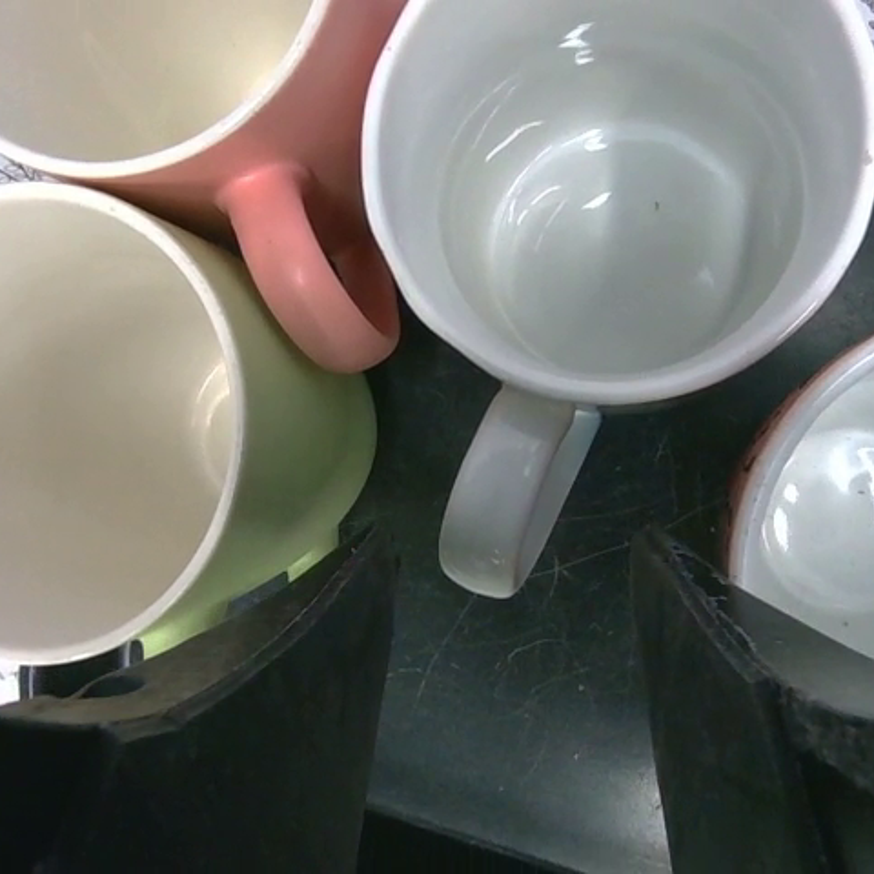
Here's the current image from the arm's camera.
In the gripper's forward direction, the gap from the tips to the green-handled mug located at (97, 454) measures 4 centimetres.
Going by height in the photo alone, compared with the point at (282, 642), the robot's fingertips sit higher.
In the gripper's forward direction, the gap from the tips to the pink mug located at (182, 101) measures 11 centimetres.
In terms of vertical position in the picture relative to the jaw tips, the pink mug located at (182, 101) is further up.
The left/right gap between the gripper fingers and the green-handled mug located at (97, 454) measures 10 centimetres left.
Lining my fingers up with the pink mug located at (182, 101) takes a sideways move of 8 centimetres left.
